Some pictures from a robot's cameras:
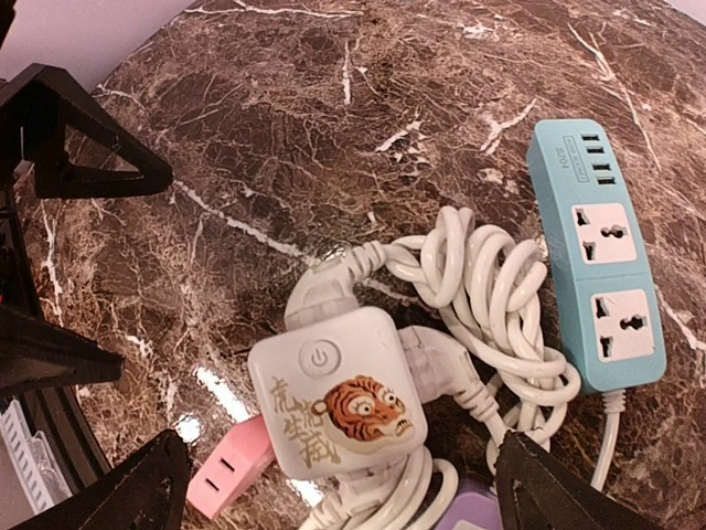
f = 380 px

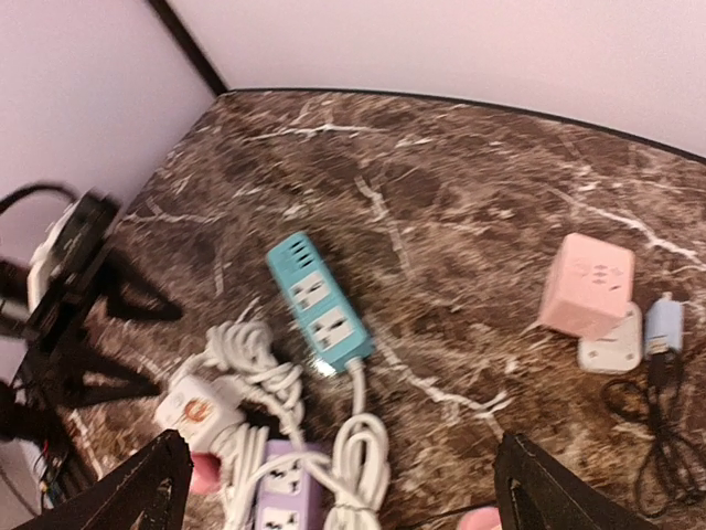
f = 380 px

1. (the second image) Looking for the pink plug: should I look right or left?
left
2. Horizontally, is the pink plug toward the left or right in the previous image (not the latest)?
left
